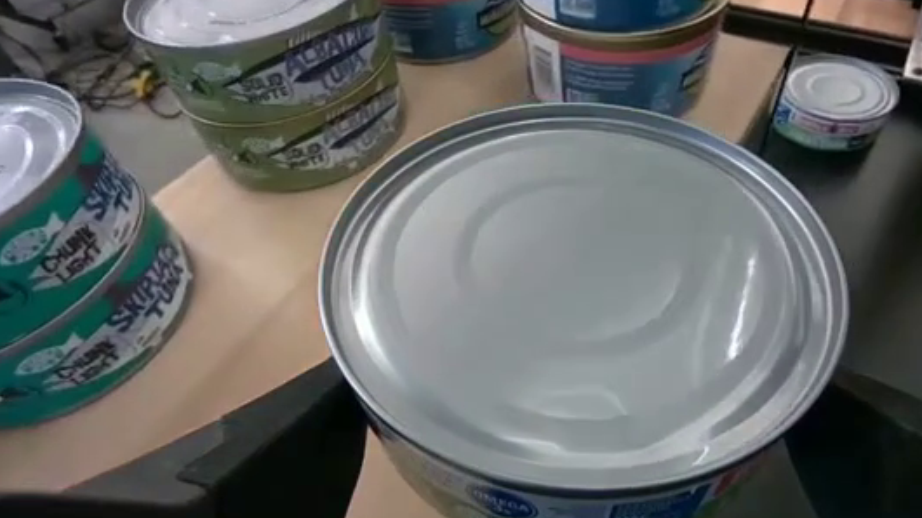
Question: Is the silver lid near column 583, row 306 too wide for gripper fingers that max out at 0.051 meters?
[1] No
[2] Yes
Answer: [2]

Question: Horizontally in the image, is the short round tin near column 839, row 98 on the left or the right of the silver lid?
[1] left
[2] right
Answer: [2]

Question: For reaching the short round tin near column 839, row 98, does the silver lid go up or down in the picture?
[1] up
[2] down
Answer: [1]

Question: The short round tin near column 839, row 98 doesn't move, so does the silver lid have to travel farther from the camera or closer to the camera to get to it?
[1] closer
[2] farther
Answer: [2]

